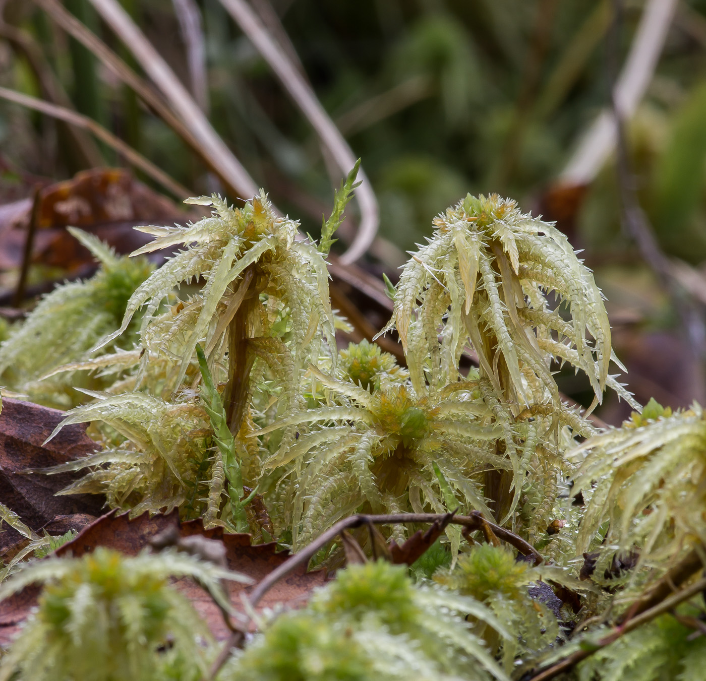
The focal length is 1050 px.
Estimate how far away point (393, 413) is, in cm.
8.8
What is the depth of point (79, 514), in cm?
9.2
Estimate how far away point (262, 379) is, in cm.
9.3
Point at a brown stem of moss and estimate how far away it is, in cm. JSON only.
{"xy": [240, 360], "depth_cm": 9.0}
